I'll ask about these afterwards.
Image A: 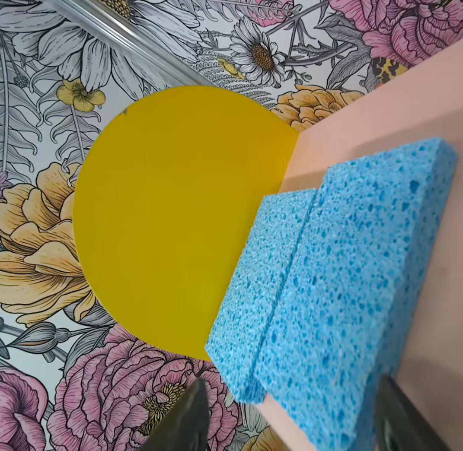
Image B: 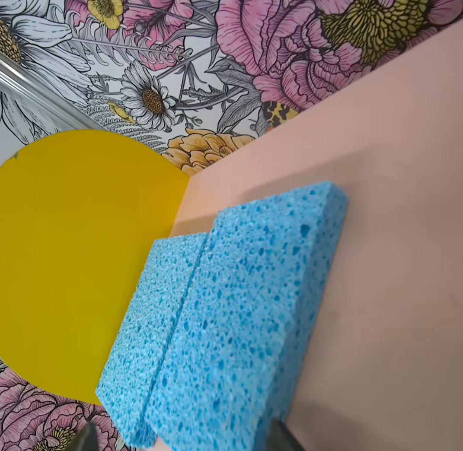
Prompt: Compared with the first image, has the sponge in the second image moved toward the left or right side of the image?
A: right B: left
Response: B

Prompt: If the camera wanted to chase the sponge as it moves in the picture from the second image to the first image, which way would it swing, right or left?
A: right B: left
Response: A

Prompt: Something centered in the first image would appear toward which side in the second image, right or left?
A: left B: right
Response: A

